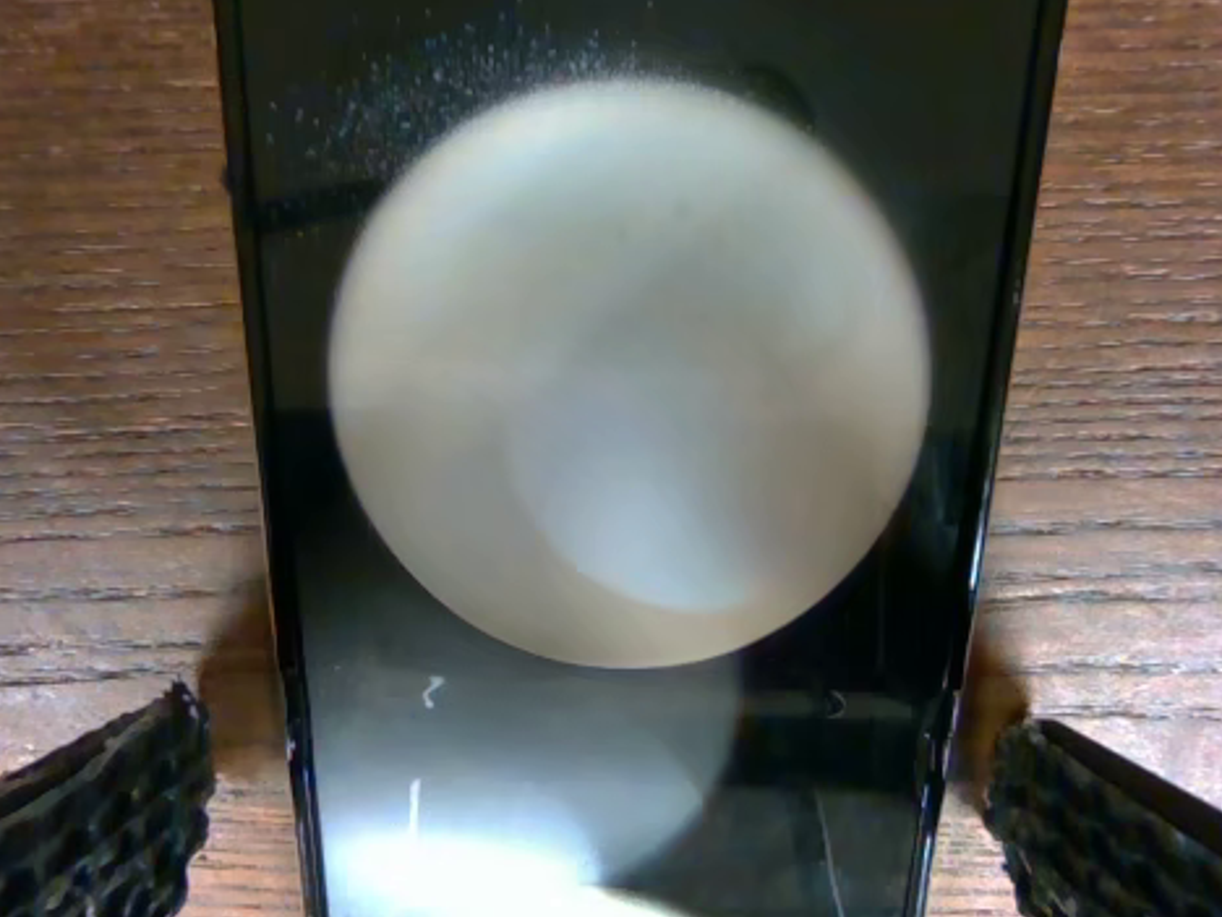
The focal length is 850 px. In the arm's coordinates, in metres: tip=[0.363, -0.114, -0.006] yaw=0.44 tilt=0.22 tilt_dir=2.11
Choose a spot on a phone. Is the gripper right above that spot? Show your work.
Phone: at (719, 785)
Spot straight below the gripper: (612, 750)
Offset right in the picture ~ 0.012 m
Offset up in the picture ~ -0.005 m
Picture right, in the arm's axes = (cos(yaw), sin(yaw)) = (cos(0.44), sin(0.44)) = (0.905, 0.426)
Picture up, in the arm's axes = (-sin(yaw), cos(yaw)) = (-0.426, 0.905)
Move = offset right * picture right + offset up * picture up = 0.012 * (0.905, 0.426) + (-0.005) * (-0.426, 0.905) = (0.013, 0.001) m
New position = tip + move = (0.363, -0.114) + (0.013, 0.001) = (0.376, -0.113) m
Distance to move = sqrt(0.013**2 + 0.001**2) = 0.013 m
Lined up (within 0.02 m)? 0.013 < 0.02, so yes
